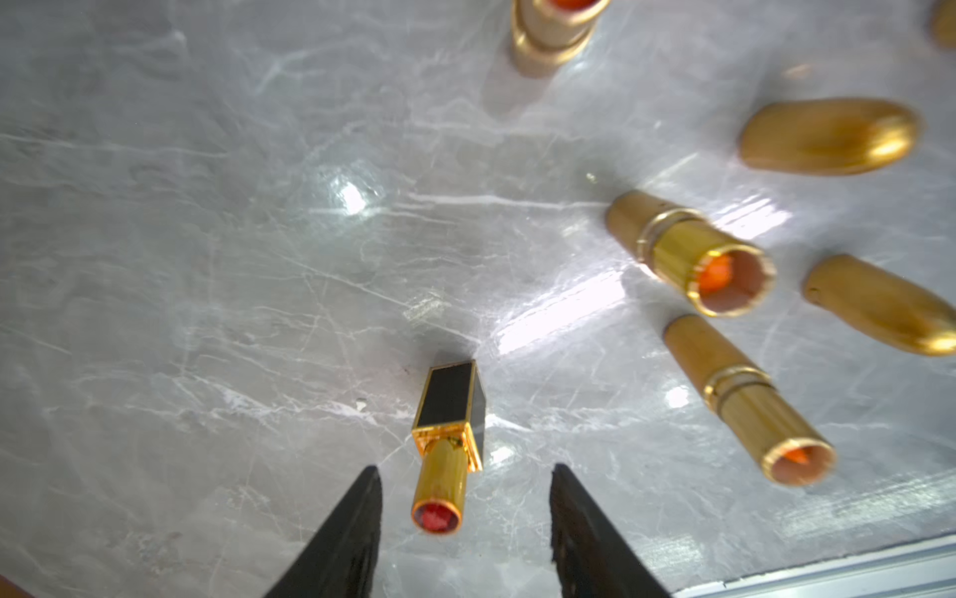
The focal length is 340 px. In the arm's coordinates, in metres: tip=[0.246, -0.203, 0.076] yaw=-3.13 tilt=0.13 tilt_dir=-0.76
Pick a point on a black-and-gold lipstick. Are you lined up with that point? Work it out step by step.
Black-and-gold lipstick: at (448, 445)
Going straight down, the gripper lands at: (478, 381)
Error right in the picture ≈ -0.009 m
Error up in the picture ≈ -0.010 m
Picture right, in the arm's axes = (cos(yaw), sin(yaw)) = (cos(-3.13), sin(-3.13)) = (-1.000, -0.012)
Picture up, in the arm's axes = (-sin(yaw), cos(yaw)) = (0.012, -1.000)
Move = error right × picture right + error up × picture up = -0.009 × (-1.000, -0.012) + (-0.010) × (0.012, -1.000) = (0.009, 0.010) m
New position = tip + move = (0.246, -0.203) + (0.009, 0.010) = (0.255, -0.193) m
Length of the move = √(0.009² + 0.010²) = 0.013 m
Lined up (within 0.02 m)? 0.013 < 0.02, so yes
